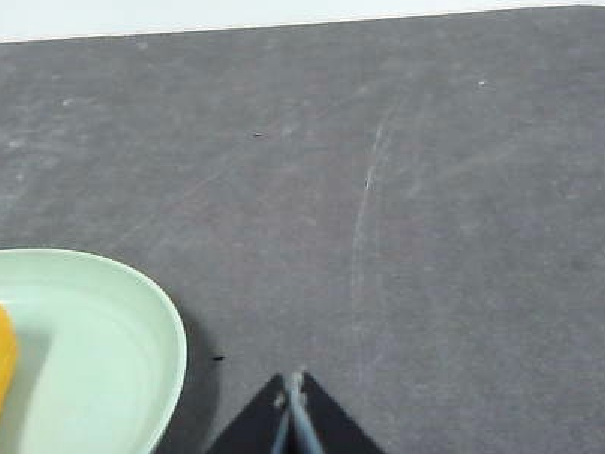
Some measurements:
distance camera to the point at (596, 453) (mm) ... 252
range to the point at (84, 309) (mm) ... 327
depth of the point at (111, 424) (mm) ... 270
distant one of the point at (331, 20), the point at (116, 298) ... point at (331, 20)
